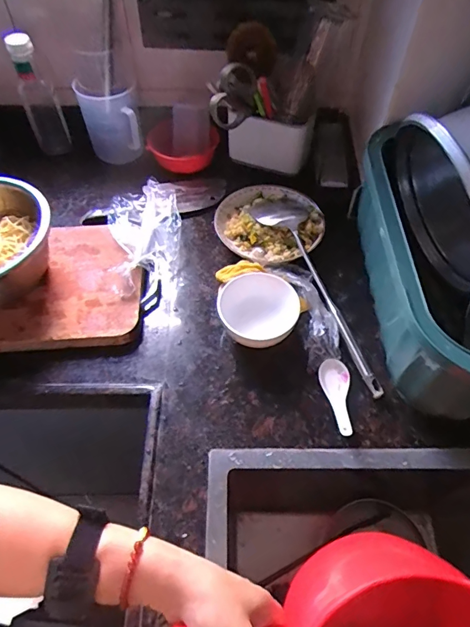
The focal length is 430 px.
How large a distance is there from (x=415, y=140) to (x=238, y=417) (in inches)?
18.27

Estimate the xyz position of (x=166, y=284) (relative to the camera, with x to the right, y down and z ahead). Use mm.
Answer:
(-110, -46, 681)

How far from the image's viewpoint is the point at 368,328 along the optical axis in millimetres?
632

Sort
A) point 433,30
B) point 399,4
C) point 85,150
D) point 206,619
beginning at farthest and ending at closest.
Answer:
point 85,150, point 399,4, point 433,30, point 206,619

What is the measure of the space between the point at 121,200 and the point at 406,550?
2.188 ft

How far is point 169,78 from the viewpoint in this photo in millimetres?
871

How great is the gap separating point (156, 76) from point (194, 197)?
0.263m

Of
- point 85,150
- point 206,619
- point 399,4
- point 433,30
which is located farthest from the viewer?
point 85,150

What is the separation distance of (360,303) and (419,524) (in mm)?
356

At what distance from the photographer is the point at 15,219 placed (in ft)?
2.156

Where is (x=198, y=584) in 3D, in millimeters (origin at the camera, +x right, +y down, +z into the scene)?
(-26, 197, 309)

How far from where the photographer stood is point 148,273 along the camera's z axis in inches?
26.11

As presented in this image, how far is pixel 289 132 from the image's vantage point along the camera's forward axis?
751mm

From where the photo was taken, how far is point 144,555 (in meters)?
0.313

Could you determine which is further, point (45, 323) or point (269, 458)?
point (45, 323)

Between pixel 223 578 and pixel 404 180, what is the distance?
585mm

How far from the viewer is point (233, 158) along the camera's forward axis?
32.40 inches

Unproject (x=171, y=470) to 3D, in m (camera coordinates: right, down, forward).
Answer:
(-0.076, 0.190, 0.514)

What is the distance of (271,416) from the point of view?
21.82 inches

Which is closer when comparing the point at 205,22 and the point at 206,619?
the point at 206,619

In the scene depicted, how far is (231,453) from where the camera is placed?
1.736 ft

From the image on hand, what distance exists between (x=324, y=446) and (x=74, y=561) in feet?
1.074

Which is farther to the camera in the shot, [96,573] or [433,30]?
[433,30]
